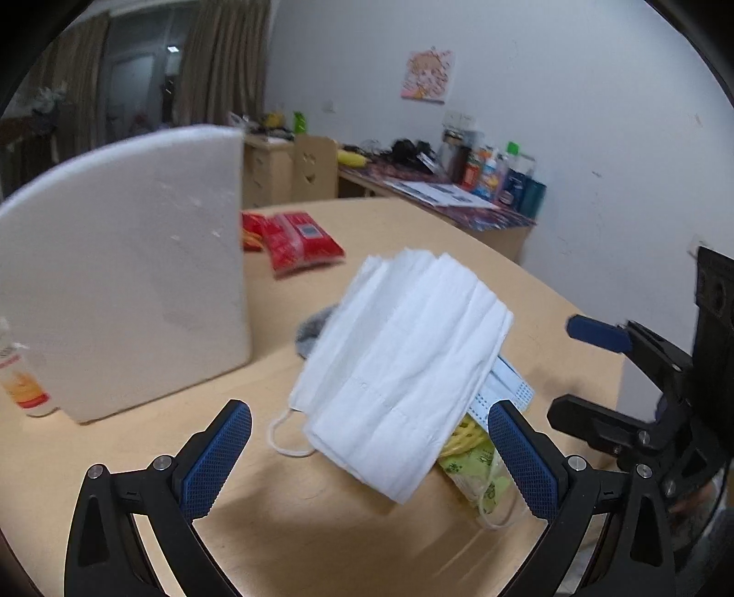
<question>farther from camera: the white pleated face mask at (404, 372) or point (541, 446)?</question>
<answer>The white pleated face mask at (404, 372) is the farther one.</answer>
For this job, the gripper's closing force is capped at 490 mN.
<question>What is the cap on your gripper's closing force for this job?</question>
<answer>My gripper's closing force is capped at 490 mN.</answer>
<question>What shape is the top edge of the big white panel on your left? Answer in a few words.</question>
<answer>A curved, sloping arc</answer>
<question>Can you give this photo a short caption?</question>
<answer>Gripper facing a pile with face masks</answer>
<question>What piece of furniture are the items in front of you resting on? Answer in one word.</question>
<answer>Table</answer>
